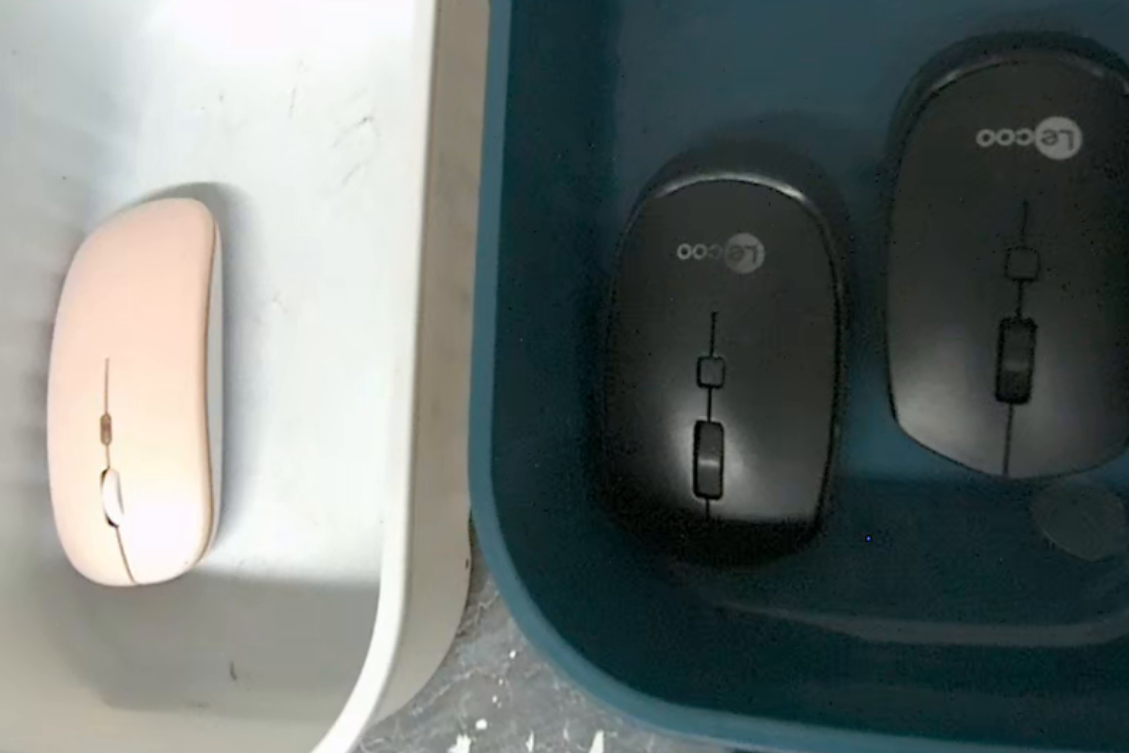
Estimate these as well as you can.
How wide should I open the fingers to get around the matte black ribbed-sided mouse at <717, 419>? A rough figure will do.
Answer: about 5 cm
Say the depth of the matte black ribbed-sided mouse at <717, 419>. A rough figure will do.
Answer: about 22 cm
